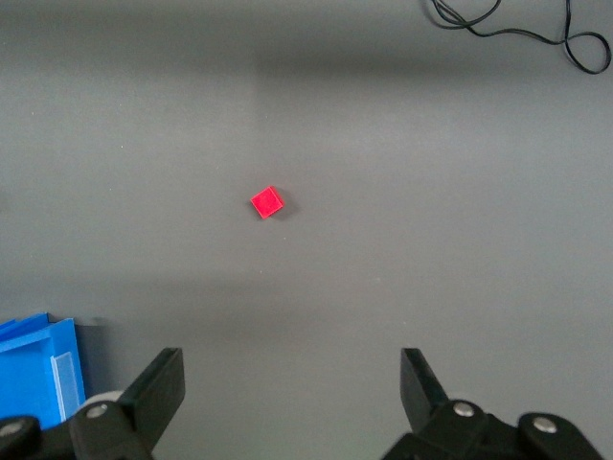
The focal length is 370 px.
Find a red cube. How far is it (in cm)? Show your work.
Pixel: (266, 201)
Edges: (256, 209), (278, 194)
Size in pixels = √((278 - 256)² + (209 - 194)²) = 27 px
True size ≈ 4.3 cm
Depth = focal length × true size / size in pixels = 370 × 4.3 / 27 = 58.9 cm
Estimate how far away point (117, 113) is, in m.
0.583
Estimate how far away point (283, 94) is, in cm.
57.7
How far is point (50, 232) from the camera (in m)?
0.614
